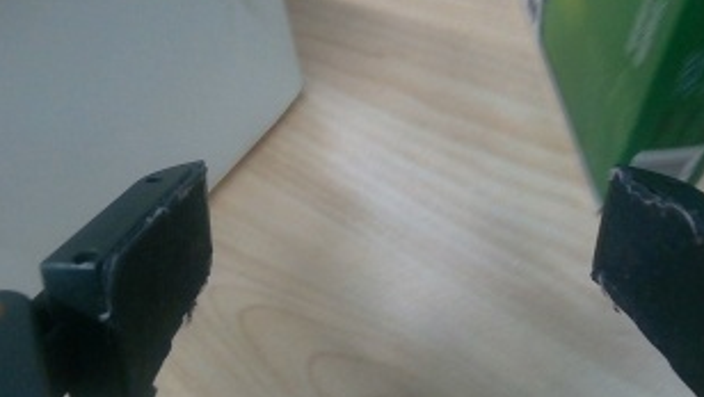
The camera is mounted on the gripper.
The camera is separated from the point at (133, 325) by 68 millimeters.
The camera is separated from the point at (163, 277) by 76 millimeters.
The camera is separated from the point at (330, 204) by 188 millimeters.
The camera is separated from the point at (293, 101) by 213 millimeters.
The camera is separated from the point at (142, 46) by 139 millimeters.
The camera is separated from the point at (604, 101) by 150 millimeters.
